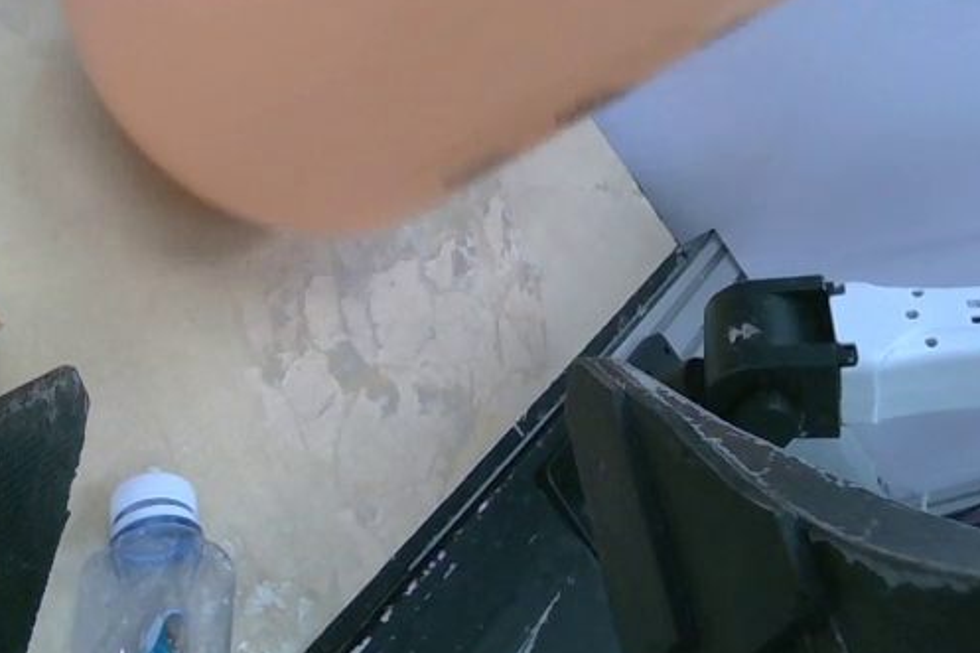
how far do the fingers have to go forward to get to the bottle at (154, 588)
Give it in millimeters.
Looks like 20 mm.
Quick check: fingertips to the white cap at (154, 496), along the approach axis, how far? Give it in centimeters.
Roughly 5.6 cm ahead of the tips.
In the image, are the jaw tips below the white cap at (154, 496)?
No.
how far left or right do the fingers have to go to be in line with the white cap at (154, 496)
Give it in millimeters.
About 77 mm left.
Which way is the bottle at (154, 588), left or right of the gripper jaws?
Pretty sure it's left.
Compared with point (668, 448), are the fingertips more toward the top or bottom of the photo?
The fingertips are closer to the top edge than point (668, 448).
